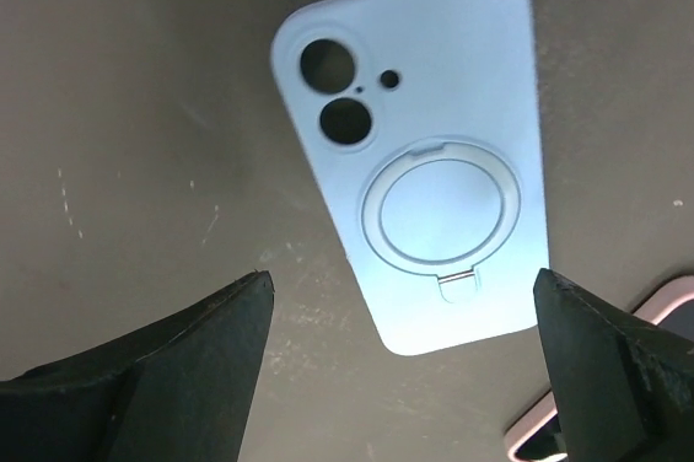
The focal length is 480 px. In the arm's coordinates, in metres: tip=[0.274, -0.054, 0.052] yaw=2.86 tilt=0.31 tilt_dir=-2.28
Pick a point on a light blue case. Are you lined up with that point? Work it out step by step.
Light blue case: at (436, 198)
Spot straight below the gripper: (390, 225)
Gap right in the picture ≈ 0.017 m
Gap up in the picture ≈ 0.011 m
Picture right, in the arm's axes = (cos(yaw), sin(yaw)) = (cos(2.86), sin(2.86)) = (-0.961, 0.278)
Picture up, in the arm's axes = (-sin(yaw), cos(yaw)) = (-0.278, -0.961)
Move = gap right × picture right + gap up × picture up = 0.017 × (-0.961, 0.278) + 0.011 × (-0.278, -0.961) = (-0.019, -0.006) m
Target = tip + move = (0.274, -0.054) + (-0.019, -0.006) = (0.255, -0.060) m
Distance to move = √((-0.019)² + (-0.006)²) = 0.01992 m
Lined up (within 0.02 m)? 0.01992 < 0.02, so yes
